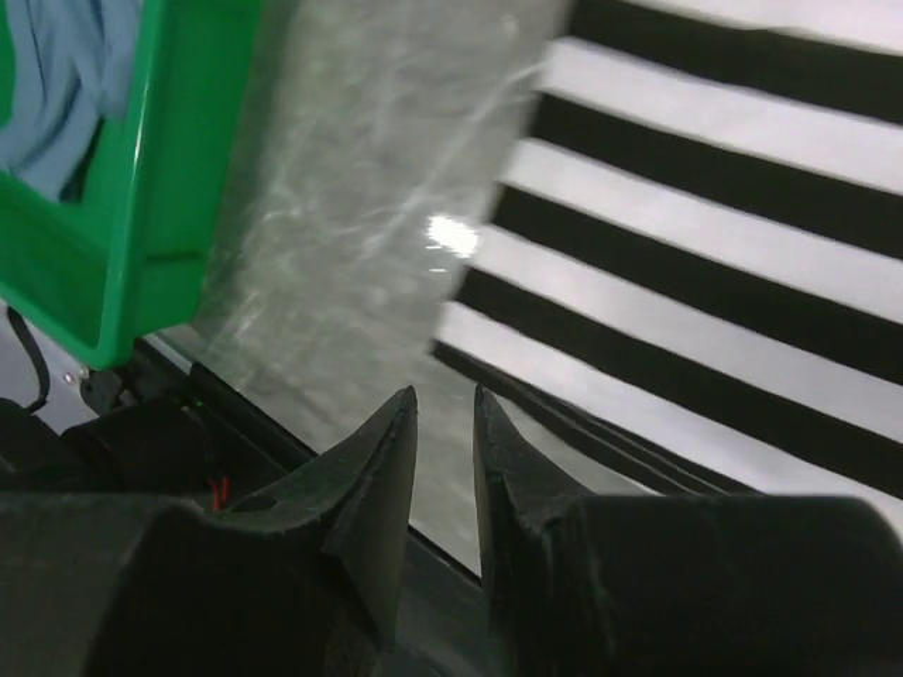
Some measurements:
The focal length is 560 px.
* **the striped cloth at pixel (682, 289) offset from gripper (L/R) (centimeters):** right 8.9
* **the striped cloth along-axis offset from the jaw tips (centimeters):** 6.9
